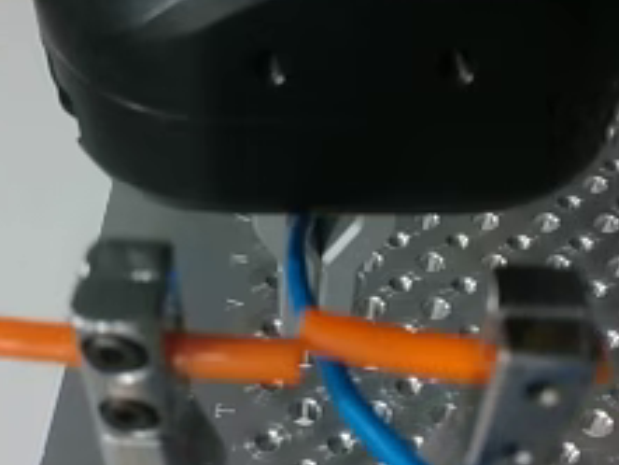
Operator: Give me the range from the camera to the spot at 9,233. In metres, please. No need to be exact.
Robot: approx. 0.30 m
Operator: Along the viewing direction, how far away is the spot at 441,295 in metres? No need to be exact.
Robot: approx. 0.27 m
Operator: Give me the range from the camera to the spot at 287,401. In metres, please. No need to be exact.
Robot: approx. 0.24 m
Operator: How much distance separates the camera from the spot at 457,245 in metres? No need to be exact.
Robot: approx. 0.29 m
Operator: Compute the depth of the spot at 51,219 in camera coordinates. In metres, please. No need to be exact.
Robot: approx. 0.30 m
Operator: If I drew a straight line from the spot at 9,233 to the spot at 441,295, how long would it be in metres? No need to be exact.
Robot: approx. 0.15 m
